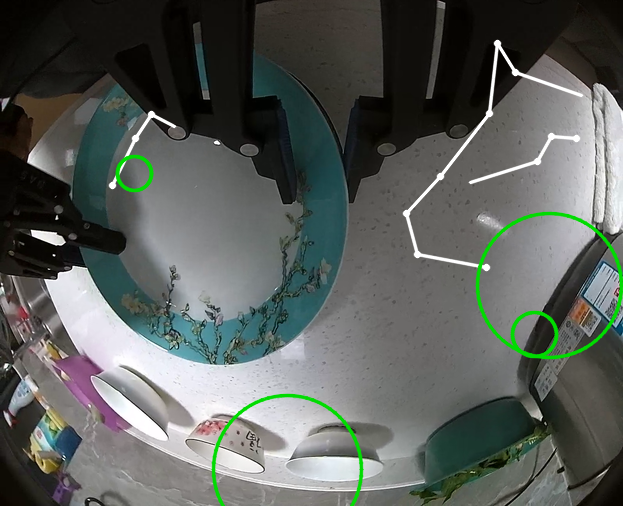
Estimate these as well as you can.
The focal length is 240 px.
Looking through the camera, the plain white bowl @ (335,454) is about 7.2 inches away.
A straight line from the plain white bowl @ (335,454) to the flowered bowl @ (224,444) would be 5.1 inches long.
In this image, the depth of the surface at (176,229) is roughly 5.6 inches.
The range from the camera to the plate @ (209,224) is 5.5 inches.
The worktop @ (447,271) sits 5.3 inches from the camera.
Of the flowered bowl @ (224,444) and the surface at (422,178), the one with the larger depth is the flowered bowl @ (224,444).
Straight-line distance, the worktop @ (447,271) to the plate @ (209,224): 6.0 inches.
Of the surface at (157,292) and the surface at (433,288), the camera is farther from the surface at (157,292).
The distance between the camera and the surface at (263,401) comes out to 8.5 inches.
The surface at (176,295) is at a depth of 6.4 inches.
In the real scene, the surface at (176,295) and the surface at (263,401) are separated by 5.7 inches, point to point.
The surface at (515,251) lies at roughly 4.9 inches from the camera.
